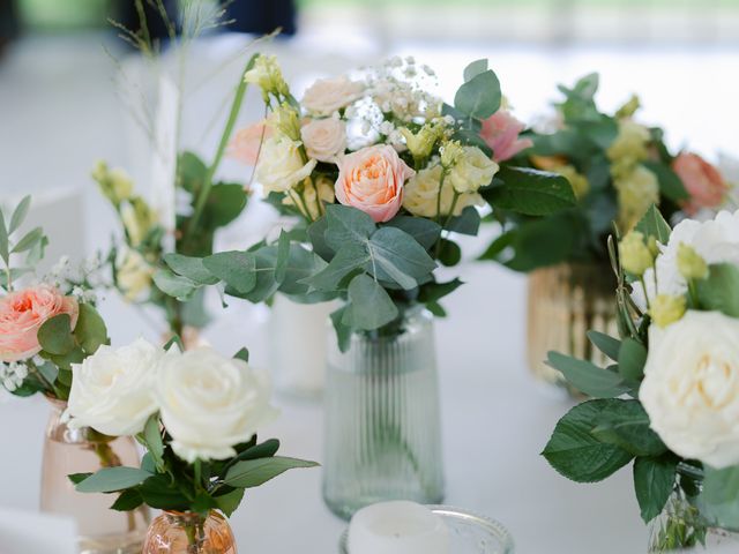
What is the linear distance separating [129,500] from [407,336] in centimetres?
32

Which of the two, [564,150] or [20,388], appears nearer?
[20,388]

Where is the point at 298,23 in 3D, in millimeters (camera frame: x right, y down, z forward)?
(-455, -1623, 6637)

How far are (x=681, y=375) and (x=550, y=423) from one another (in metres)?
0.60

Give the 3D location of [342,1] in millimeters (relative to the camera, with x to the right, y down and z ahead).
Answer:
(-182, -1843, 6934)

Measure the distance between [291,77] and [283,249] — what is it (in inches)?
54.2

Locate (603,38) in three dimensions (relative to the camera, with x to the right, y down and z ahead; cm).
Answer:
(148, -151, 657)

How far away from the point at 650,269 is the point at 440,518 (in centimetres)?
25

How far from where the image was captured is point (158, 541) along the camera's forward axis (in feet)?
2.58

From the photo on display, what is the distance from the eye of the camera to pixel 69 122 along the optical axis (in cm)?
468

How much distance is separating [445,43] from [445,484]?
5.91m

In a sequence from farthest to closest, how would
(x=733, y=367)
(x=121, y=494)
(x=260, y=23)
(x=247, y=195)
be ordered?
(x=260, y=23), (x=247, y=195), (x=121, y=494), (x=733, y=367)

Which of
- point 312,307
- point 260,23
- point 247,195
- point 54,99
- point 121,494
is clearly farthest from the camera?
point 260,23

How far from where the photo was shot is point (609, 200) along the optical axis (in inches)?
48.2

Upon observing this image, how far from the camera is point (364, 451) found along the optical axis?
3.28ft

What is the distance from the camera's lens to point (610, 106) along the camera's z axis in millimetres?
4684

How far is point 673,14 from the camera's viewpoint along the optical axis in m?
6.57

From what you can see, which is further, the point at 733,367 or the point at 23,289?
the point at 23,289

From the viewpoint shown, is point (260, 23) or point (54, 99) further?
point (260, 23)

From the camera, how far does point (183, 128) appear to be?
229 centimetres

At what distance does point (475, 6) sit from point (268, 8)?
1.37 meters

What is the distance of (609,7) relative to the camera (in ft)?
21.7

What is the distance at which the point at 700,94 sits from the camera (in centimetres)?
530
